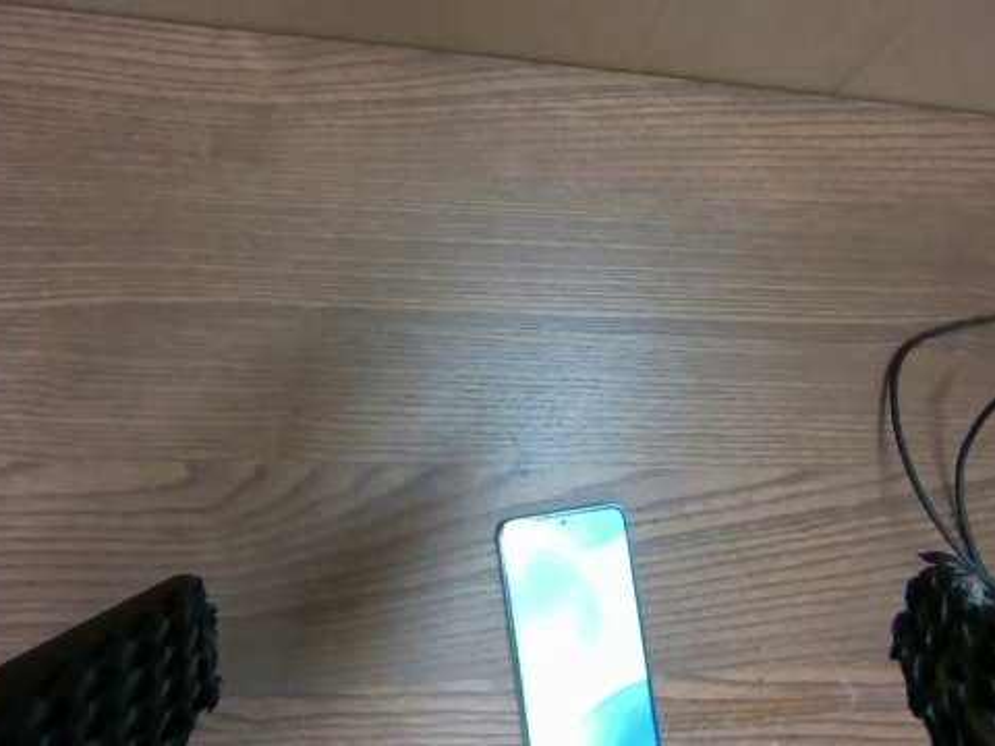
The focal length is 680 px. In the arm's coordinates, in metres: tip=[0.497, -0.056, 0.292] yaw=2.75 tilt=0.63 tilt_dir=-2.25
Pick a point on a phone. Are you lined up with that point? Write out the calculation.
Phone: pixel (566, 556)
Spot straight below the gripper: (430, 504)
Gap right in the picture ~ 0.078 m
Gap up in the picture ~ -0.028 m
Picture right, in the arm's axes = (cos(yaw), sin(yaw)) = (cos(2.75), sin(2.75)) = (-0.924, 0.382)
Picture up, in the arm's axes = (-sin(yaw), cos(yaw)) = (-0.382, -0.924)
Move = gap right * picture right + gap up * picture up = 0.078 * (-0.924, 0.382) + (-0.028) * (-0.382, -0.924) = (-0.061, 0.056) m
Goal = tip + move = (0.497, -0.056) + (-0.061, 0.056) = (0.436, 0.000) m
Distance to move = sqrt((-0.061)**2 + 0.056**2) = 0.083 m
Lined up (within 0.02 m)? 0.083 >= 0.02, so no
